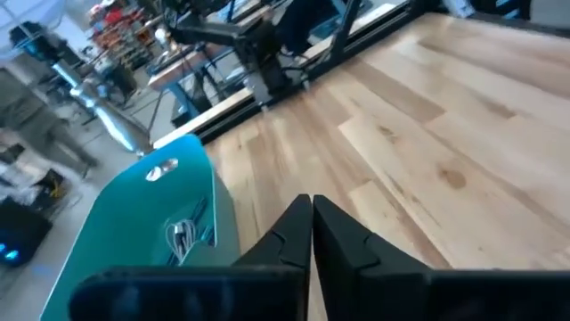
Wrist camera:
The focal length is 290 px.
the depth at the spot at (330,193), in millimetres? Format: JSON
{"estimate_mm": 403}

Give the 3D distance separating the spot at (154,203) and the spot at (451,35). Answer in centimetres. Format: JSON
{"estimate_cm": 61.9}

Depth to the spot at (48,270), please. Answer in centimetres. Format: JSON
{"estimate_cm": 245.5}

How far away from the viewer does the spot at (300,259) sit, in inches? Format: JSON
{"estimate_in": 2.4}

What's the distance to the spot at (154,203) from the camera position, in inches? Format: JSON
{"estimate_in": 19.7}

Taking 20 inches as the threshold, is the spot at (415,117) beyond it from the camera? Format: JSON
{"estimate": false}

